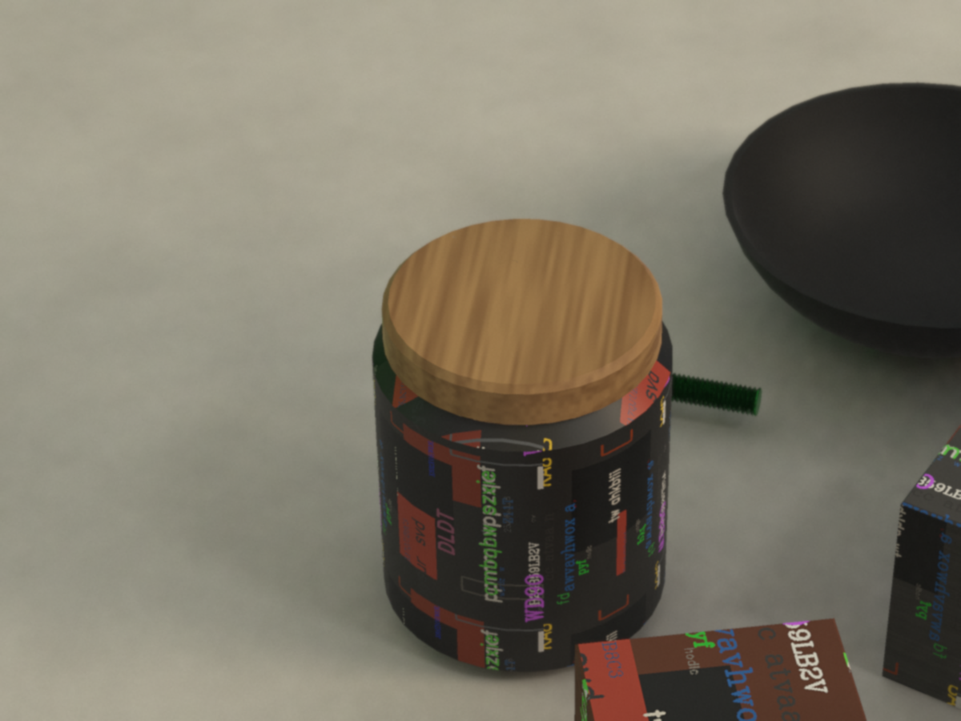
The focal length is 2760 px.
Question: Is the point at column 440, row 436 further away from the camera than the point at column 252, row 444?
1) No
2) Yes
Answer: 1

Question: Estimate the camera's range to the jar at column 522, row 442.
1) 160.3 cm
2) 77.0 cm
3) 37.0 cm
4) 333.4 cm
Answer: 2

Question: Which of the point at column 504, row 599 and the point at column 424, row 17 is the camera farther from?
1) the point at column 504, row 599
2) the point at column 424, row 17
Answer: 2

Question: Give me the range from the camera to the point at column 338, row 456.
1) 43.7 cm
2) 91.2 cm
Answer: 2

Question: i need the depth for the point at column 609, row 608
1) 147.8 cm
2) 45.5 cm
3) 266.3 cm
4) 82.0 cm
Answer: 4

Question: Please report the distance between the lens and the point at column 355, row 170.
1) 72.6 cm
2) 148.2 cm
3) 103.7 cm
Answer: 3

